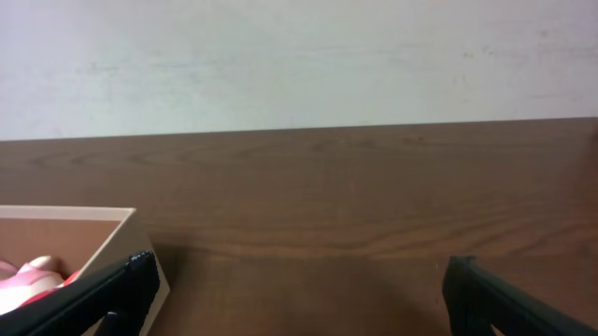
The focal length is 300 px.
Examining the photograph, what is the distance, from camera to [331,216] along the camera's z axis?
1.242 ft

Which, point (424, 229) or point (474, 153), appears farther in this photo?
point (474, 153)

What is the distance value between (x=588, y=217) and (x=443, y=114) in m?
0.30

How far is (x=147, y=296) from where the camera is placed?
0.09m

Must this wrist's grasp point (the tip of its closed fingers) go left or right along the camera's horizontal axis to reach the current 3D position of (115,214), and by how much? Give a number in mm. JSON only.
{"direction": "left", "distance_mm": 147}

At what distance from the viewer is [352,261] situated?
0.31 meters

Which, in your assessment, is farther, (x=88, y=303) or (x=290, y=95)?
(x=290, y=95)

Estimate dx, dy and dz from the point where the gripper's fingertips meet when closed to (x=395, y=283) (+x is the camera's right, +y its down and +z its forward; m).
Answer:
(0.095, 0.076, 0.193)

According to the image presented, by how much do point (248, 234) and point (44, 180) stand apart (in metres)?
0.39

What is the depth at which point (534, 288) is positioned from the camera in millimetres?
274

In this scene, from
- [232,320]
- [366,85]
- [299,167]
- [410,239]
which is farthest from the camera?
[366,85]

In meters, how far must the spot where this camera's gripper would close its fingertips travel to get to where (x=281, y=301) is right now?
0.20

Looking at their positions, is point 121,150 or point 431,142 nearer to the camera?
point 431,142

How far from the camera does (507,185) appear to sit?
41.1cm

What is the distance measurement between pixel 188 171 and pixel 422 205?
357mm

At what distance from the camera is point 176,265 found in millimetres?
324

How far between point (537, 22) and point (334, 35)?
0.34 metres

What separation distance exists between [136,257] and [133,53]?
0.58m

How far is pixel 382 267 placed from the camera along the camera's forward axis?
305 millimetres

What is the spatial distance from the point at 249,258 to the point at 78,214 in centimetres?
16.2

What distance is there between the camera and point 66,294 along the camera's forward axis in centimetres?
6.4

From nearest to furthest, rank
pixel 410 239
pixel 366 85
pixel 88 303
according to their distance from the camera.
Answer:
1. pixel 88 303
2. pixel 410 239
3. pixel 366 85

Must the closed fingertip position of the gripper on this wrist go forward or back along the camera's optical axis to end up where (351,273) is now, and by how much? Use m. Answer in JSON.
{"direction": "forward", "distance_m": 0.207}

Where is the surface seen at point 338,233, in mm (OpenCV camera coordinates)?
(49, 78, 351)

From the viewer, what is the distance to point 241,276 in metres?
0.31

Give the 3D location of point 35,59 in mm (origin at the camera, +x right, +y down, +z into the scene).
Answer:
(-494, -204, 568)

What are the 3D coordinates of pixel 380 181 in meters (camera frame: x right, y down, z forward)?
(0.122, 0.021, 0.438)
